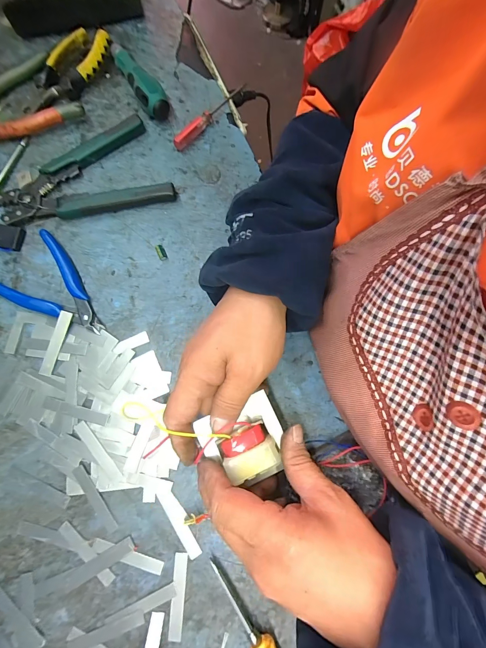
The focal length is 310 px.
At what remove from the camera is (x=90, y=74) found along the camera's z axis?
374 mm

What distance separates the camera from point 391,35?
0.774 ft

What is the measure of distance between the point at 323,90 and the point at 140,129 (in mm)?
211

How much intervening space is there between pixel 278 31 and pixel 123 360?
6.470 feet

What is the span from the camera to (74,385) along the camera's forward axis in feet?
0.999

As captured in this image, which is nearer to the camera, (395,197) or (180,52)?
(395,197)

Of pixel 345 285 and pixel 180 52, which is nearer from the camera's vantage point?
pixel 345 285

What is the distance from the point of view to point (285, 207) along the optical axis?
246 mm

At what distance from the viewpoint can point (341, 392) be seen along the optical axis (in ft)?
0.800

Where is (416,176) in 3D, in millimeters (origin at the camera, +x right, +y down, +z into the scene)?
(95, -80, 169)

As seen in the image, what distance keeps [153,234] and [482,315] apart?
0.306 m

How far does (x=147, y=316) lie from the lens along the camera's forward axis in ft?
1.060

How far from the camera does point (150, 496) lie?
0.288m

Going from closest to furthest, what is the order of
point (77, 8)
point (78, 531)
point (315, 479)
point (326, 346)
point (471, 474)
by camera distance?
point (471, 474), point (315, 479), point (326, 346), point (78, 531), point (77, 8)

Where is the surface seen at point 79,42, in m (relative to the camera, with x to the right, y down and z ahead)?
(-0.198, -0.342, 0.375)

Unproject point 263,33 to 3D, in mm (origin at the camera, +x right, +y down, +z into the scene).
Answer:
(104, -1456, 1549)

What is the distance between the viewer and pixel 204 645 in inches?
10.45

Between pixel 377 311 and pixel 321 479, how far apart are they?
0.420 feet

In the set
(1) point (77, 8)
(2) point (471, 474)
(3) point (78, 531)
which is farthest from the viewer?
(1) point (77, 8)

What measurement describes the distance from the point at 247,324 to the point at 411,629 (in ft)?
0.628

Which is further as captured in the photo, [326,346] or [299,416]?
[299,416]

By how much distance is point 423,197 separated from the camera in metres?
0.170

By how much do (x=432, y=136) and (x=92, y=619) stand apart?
43.3 centimetres
